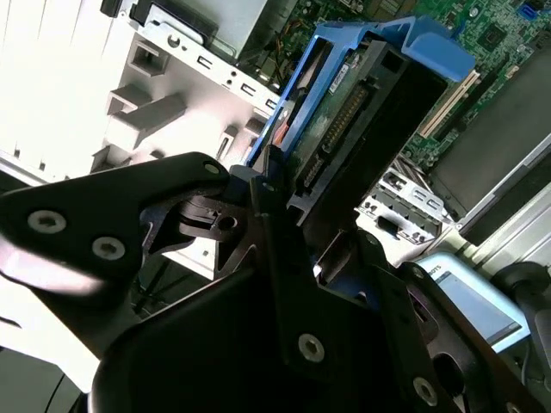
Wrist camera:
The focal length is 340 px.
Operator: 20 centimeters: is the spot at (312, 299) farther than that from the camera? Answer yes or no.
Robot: No.
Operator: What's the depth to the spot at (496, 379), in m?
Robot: 0.087 meters.
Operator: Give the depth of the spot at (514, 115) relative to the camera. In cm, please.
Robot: 33.7 centimeters.
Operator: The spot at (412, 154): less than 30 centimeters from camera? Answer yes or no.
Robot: No.
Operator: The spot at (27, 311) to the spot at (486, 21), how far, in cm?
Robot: 44.9 centimeters.
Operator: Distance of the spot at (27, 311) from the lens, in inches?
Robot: 2.7 inches.
